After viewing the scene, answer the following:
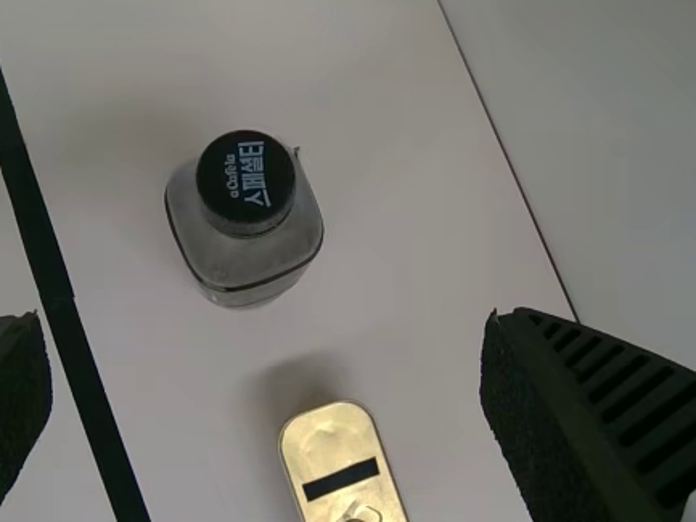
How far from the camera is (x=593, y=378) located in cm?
9.2

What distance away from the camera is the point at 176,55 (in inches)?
16.72

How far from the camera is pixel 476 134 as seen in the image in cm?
45.0

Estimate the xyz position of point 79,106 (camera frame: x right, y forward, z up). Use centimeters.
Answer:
(-17.5, 40.6, 10.1)

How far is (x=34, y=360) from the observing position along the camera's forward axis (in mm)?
106

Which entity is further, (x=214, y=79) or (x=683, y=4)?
(x=214, y=79)

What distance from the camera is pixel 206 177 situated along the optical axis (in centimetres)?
24.1

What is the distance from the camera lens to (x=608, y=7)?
32.8cm

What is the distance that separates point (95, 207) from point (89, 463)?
0.16m

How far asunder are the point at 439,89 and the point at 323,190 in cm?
11.3

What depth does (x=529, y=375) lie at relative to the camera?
0.09 meters

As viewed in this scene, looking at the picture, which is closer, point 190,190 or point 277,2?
point 190,190

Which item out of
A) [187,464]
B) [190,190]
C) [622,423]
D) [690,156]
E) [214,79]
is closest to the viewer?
[622,423]

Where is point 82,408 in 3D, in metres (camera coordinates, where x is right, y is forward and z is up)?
(-0.159, 0.366, -0.089)

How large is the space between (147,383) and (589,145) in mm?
296

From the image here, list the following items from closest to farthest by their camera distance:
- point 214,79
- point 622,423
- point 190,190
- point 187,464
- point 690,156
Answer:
point 622,423 < point 190,190 < point 690,156 < point 187,464 < point 214,79

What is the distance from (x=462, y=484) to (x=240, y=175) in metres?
0.26

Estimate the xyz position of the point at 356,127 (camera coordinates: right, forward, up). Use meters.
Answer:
(0.005, 0.435, 0.090)

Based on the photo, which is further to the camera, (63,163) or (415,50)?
(415,50)

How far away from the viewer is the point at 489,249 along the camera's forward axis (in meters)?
0.43

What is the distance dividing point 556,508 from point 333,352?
0.32 m

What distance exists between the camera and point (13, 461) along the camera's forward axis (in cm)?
9.6

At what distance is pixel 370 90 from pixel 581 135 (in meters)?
0.14
